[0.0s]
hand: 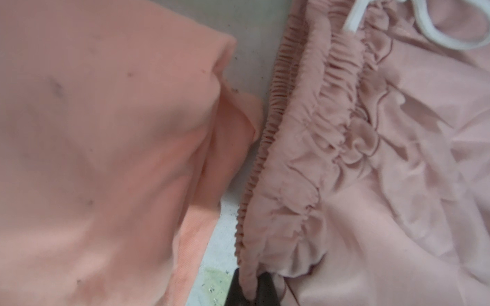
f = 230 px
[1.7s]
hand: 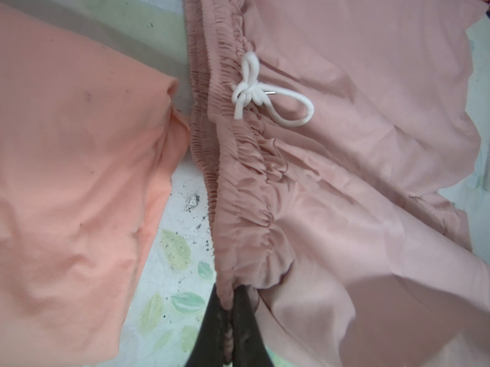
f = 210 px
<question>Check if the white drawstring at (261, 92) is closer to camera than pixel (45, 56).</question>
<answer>Nope</answer>
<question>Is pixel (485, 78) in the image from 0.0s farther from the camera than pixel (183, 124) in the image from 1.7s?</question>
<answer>Nope</answer>
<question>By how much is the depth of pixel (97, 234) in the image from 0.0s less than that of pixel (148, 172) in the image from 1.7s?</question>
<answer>4.9 cm</answer>
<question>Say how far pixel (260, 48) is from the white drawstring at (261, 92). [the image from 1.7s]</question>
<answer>4.6 cm</answer>
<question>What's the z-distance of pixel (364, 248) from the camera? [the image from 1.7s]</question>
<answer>21.2 cm</answer>
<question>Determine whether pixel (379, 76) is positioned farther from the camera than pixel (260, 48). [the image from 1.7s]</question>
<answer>Yep</answer>
